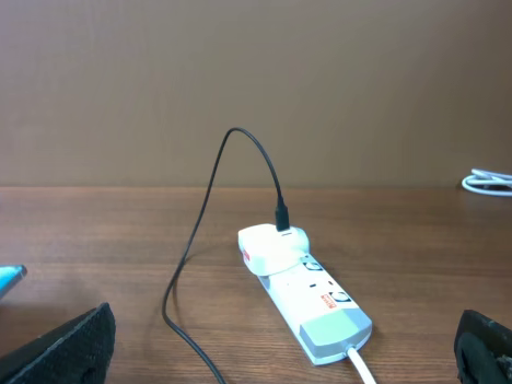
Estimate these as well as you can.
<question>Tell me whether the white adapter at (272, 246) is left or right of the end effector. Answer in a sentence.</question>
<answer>To center on the white adapter at (272, 246), the arm must translate left.</answer>
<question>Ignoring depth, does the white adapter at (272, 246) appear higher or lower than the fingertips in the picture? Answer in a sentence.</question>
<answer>The white adapter at (272, 246) is higher in the picture.</answer>
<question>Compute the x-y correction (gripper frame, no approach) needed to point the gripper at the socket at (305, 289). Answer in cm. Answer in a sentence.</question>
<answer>To center the socket at (305, 289) on the tool axis, the gripper moves 1.9 cm right and 16.3 cm down.</answer>
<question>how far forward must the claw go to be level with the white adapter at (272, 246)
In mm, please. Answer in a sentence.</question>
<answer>Measured along the approach axis, the fingertips are short of the white adapter at (272, 246) by 243 mm.</answer>
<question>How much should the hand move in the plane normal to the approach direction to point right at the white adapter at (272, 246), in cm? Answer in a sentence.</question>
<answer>To line the gripper up with the white adapter at (272, 246) in its own frame, it should move 1.5 cm left and 13.1 cm down.</answer>
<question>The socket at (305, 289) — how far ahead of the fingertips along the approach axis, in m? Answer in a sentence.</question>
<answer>The approach depth from the fingertips to the socket at (305, 289) is about 0.214 m.</answer>
